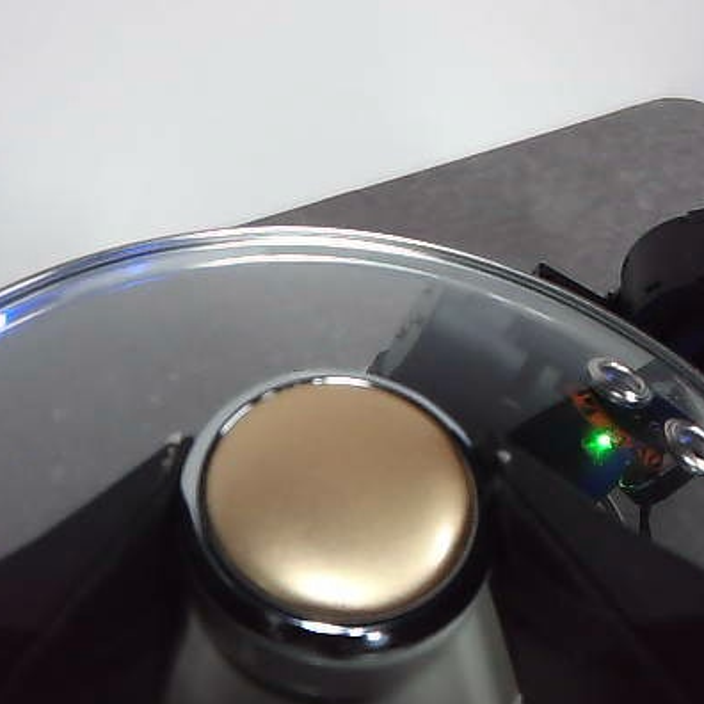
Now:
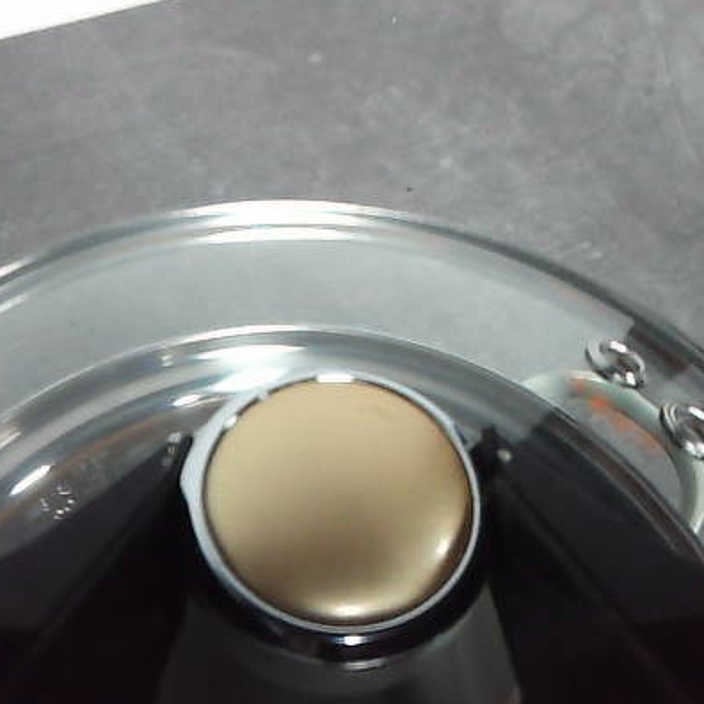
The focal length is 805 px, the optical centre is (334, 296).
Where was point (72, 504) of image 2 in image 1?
moved
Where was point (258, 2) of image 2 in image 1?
[358, 208]
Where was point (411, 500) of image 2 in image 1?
moved
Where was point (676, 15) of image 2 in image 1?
[662, 202]
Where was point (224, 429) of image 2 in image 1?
moved
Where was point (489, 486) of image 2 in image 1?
on the gripper
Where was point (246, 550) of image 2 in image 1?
moved
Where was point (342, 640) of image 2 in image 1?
moved
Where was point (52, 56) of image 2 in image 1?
hidden
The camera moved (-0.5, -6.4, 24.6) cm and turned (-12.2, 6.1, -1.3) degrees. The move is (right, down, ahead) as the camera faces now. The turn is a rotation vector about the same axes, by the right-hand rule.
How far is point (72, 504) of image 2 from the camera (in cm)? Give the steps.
Same point in image 1: it moved, so can't triangulate
Depth ≈ 15.6 cm
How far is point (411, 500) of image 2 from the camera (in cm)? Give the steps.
Same point in image 1: it moved, so can't triangulate
Depth ≈ 10.3 cm
